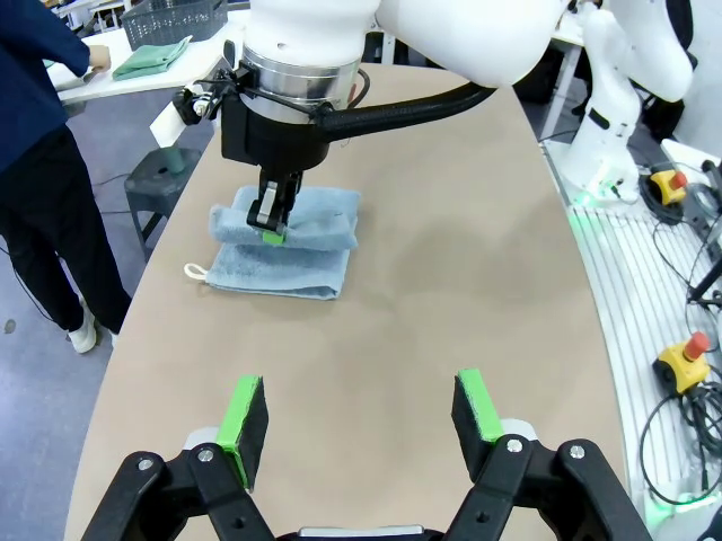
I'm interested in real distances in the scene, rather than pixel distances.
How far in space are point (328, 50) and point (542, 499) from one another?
0.265 m

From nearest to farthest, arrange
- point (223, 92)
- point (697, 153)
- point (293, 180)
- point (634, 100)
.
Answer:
point (223, 92), point (293, 180), point (634, 100), point (697, 153)

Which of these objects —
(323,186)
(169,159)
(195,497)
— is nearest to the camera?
(195,497)

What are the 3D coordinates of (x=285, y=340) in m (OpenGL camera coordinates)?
(-0.080, -0.069, -0.444)

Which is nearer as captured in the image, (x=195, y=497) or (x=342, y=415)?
(x=195, y=497)

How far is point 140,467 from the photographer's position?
8.8 centimetres

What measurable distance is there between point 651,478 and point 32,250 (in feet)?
5.125

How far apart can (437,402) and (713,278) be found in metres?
0.601

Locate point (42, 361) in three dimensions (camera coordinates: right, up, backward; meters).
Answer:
(-1.305, -0.341, -1.307)

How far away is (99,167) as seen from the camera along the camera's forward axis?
205.4 cm

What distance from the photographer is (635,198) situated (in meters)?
0.793

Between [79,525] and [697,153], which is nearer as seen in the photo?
[79,525]

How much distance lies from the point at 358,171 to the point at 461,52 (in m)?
0.373

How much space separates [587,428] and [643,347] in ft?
1.111

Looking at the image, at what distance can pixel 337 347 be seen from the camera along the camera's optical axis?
0.442 meters

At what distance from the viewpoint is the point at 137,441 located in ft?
1.192

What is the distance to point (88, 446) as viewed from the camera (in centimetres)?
35.2

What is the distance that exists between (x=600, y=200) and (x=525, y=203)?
1.144ft

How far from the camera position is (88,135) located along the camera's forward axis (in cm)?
225.7

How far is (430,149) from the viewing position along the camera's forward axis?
0.662 metres

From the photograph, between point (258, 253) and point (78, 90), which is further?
point (78, 90)

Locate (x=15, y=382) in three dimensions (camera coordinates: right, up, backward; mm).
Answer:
(-1436, -435, -1236)

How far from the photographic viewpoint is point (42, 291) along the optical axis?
105.8cm
